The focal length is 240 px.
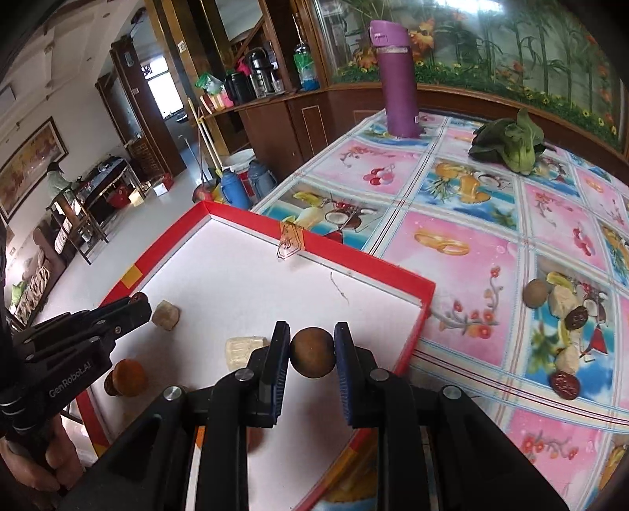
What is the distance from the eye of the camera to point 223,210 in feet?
0.814

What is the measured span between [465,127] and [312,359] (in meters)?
0.514

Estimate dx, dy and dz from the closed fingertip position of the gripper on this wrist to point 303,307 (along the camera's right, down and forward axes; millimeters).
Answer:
(-7, -5, 49)

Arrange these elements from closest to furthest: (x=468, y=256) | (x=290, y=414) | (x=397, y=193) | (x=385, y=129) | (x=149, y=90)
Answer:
(x=290, y=414) < (x=468, y=256) < (x=397, y=193) < (x=385, y=129) < (x=149, y=90)

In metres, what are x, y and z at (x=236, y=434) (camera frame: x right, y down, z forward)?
(-0.020, 0.045, 0.051)

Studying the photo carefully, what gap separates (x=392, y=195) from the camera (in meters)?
0.257

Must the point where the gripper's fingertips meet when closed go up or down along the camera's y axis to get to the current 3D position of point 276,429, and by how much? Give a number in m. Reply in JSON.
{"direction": "down", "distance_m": 0.064}

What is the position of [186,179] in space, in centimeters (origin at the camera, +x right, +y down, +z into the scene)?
(-162.7, -111.9, 269.1)

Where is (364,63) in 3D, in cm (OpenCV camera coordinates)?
(27.1, -105.2, 91.0)

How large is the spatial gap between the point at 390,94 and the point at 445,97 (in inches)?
32.45

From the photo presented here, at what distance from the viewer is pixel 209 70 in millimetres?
1289

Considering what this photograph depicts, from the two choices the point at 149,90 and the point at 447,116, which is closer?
the point at 447,116

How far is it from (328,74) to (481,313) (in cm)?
141.4

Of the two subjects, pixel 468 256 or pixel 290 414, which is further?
pixel 468 256

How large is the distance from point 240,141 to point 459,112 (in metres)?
1.693

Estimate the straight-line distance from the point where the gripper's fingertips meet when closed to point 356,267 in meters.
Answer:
0.070

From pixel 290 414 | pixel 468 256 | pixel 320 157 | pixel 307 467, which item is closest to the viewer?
pixel 307 467

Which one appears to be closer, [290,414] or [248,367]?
[248,367]

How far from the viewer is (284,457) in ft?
0.363

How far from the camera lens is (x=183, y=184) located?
2584 millimetres

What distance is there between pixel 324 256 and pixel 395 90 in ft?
1.090

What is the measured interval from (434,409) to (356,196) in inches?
9.63

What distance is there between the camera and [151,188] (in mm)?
2952

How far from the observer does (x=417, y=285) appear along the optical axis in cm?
15.1

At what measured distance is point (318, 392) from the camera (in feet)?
0.448

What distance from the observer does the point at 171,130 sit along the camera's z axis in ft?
10.233

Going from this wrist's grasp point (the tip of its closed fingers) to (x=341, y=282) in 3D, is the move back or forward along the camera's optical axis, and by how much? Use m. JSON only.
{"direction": "forward", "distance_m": 0.059}
